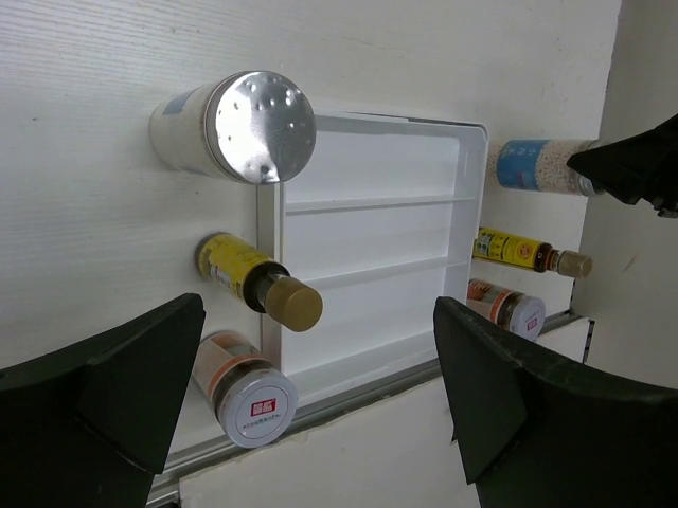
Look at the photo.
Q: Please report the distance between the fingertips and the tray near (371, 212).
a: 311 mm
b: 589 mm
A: a
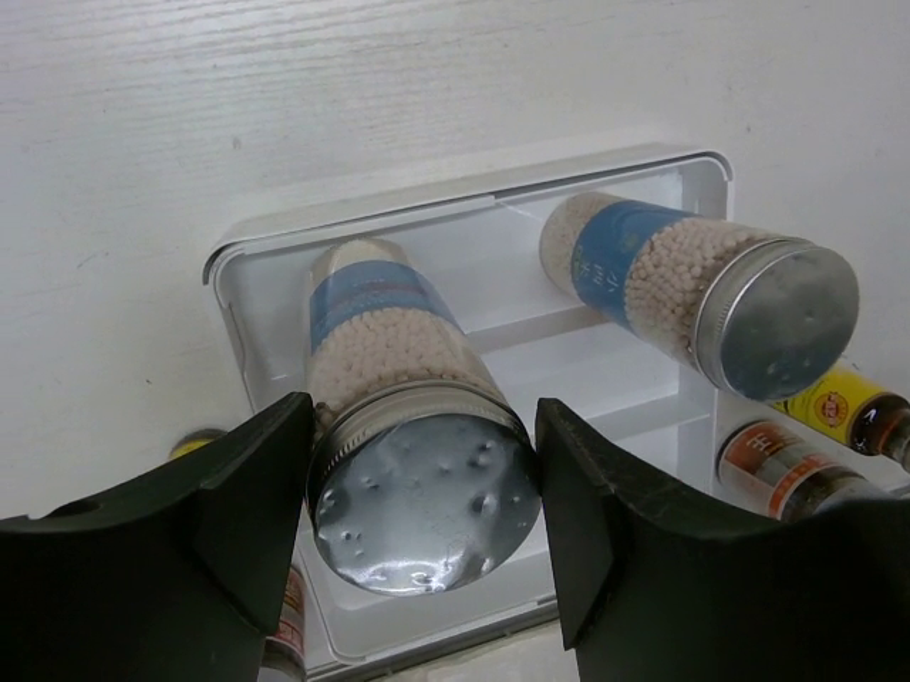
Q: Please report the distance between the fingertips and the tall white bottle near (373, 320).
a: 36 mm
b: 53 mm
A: a
